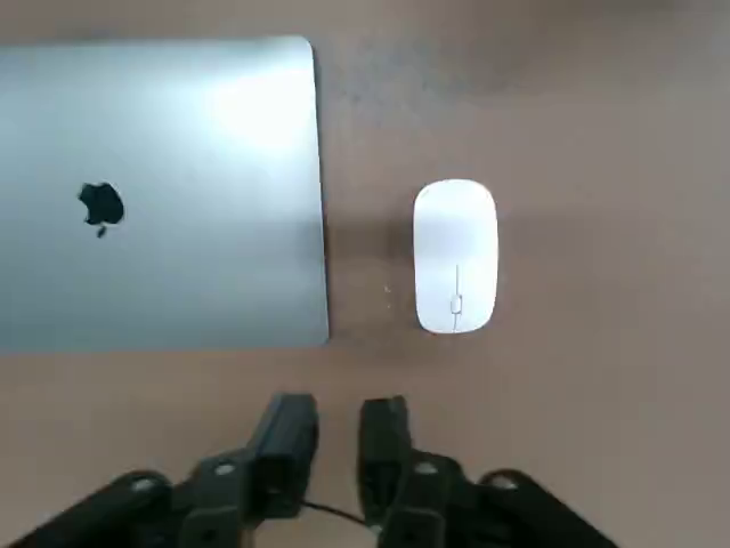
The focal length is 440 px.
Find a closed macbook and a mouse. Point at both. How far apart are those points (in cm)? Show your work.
Closed macbook: pixel (160, 190), depth ≈ 30.2 cm
Mouse: pixel (454, 256), depth ≈ 31.3 cm
Gap across the image ≈ 20.9 cm
Depth gap = 31.3 - 30.2 = 1.1 cm
Total distance = √(gap across the image² + depth gap²) = √(20.9² + 1.1²) = 20.9 cm
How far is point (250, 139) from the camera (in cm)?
29.5
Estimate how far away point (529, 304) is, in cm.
33.4
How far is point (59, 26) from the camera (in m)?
0.283
